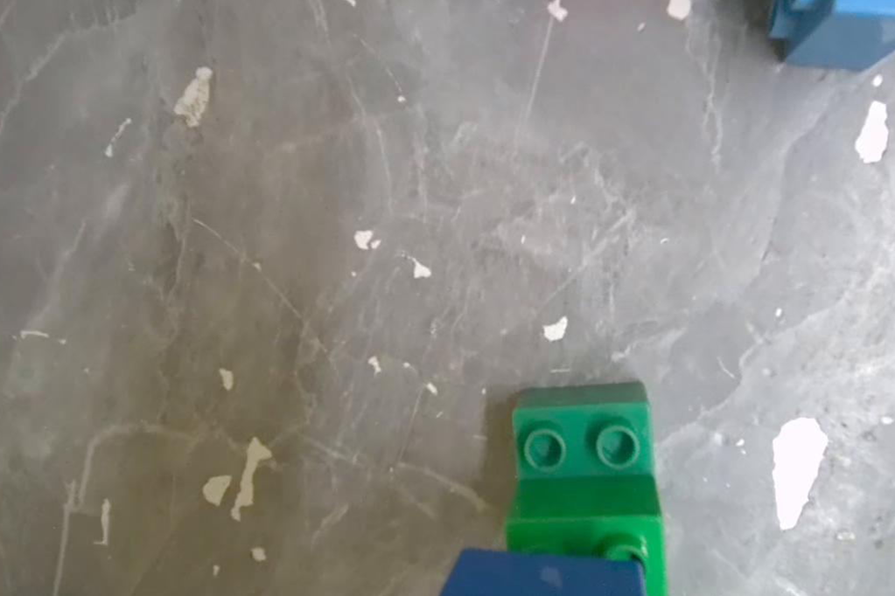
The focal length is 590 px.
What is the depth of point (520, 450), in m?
0.134
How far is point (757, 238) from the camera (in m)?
0.142
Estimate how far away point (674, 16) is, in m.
0.140
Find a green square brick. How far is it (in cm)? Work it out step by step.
Pixel: (582, 427)
Endpoints: (514, 438), (651, 428)
Apparent size = √((651 - 514)² + (438 - 428)²) = 137 px
Actual size ≈ 3.1 cm
Depth = focal length × actual size / apparent size = 590 × 3.1 / 137 = 13.4 cm
